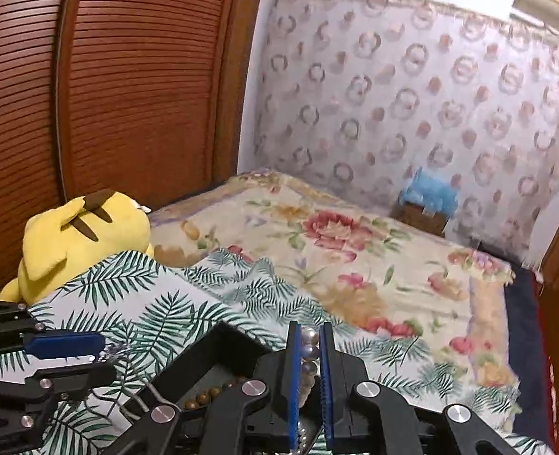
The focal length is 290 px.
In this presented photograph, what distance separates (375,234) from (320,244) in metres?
0.265

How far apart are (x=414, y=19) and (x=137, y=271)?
201.9cm

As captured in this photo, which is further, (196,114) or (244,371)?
(196,114)

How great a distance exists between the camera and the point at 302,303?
71.4 centimetres

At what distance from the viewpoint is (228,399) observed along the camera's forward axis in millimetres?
70

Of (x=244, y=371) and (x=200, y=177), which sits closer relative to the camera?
(x=244, y=371)

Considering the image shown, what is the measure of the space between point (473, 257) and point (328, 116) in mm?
1356

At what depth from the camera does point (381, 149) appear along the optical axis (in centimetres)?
183.8

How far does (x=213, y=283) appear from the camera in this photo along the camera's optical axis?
0.744 meters

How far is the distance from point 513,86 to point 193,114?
5.968 feet

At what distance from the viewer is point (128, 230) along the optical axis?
0.661 metres

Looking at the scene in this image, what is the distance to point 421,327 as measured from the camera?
2.282 ft

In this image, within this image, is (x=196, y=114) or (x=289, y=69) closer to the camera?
(x=196, y=114)

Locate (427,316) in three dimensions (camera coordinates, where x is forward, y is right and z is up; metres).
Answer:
(0.736, 0.423, -0.251)

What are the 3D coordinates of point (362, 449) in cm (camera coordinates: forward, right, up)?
(5.9, 2.1, -5.9)

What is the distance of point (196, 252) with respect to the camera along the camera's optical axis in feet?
2.870

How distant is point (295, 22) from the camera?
1747 mm
